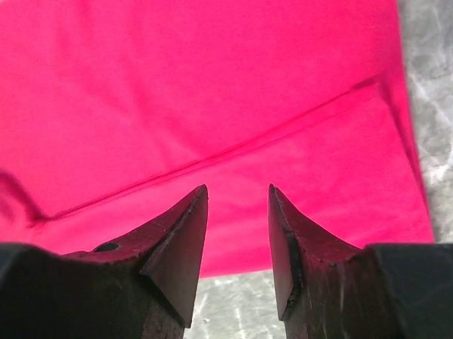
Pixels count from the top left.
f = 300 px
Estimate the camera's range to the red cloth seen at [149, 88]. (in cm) 23.8
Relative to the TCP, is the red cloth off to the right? No.
